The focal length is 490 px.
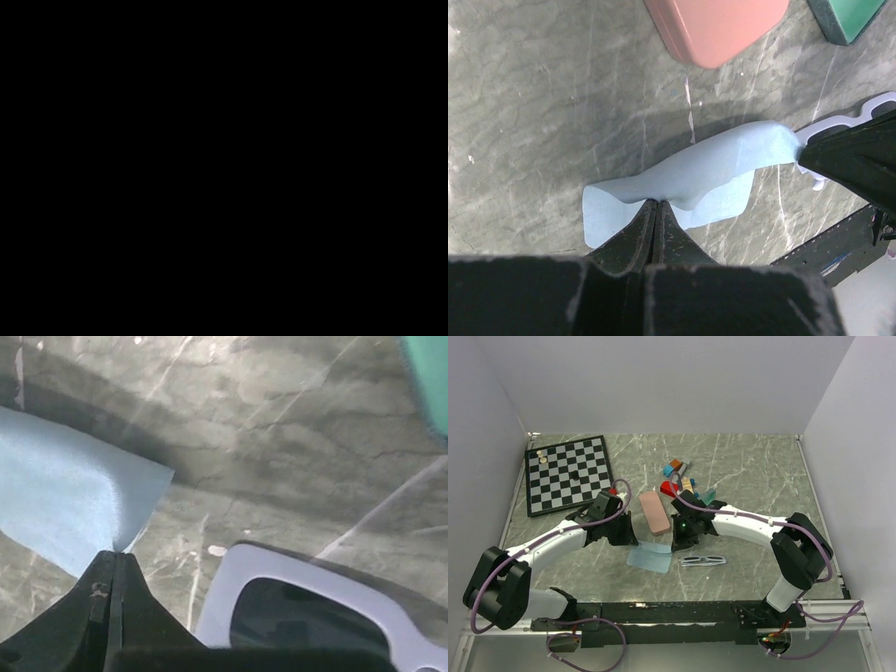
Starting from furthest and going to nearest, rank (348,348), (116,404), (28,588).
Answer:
1. (28,588)
2. (116,404)
3. (348,348)

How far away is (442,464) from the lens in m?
0.147

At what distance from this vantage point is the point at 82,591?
4.08 inches

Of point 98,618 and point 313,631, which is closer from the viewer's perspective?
point 98,618

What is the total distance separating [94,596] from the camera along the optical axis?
3.95 inches

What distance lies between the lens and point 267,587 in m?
0.175

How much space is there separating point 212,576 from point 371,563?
5.8 cm

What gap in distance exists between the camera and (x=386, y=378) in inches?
5.41

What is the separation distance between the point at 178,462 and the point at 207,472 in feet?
0.035

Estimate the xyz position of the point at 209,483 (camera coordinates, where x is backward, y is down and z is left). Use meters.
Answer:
(-0.171, -0.007, 0.006)

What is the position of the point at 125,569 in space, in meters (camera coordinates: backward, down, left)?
(-0.121, 0.016, 0.025)

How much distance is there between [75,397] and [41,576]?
103mm

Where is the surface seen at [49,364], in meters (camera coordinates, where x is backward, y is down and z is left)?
(-0.160, -0.048, 0.059)

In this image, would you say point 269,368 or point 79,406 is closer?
point 269,368

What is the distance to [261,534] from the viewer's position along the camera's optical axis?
0.178 metres

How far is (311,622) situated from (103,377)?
10.8 centimetres

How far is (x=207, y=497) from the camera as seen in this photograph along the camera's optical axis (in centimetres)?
17.4

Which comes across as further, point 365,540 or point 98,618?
point 365,540

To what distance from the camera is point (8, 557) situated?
227mm

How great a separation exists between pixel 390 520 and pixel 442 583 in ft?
0.092

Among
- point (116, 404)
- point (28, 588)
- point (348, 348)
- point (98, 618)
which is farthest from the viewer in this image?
point (28, 588)

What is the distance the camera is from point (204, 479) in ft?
0.559

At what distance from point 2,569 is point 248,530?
135 millimetres
